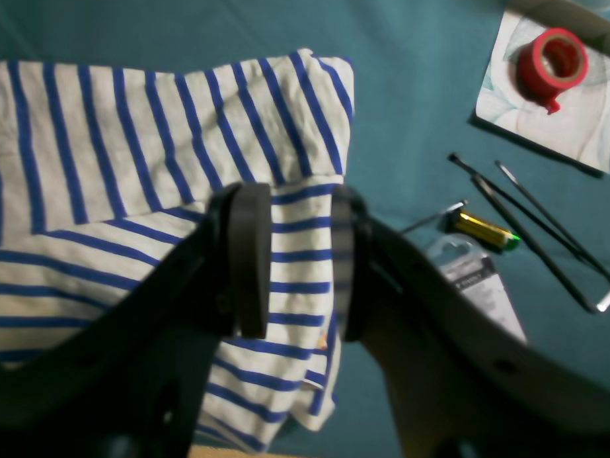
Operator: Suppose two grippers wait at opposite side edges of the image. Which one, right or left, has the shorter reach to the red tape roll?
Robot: right
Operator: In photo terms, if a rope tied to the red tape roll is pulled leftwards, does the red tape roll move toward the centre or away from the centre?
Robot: toward the centre
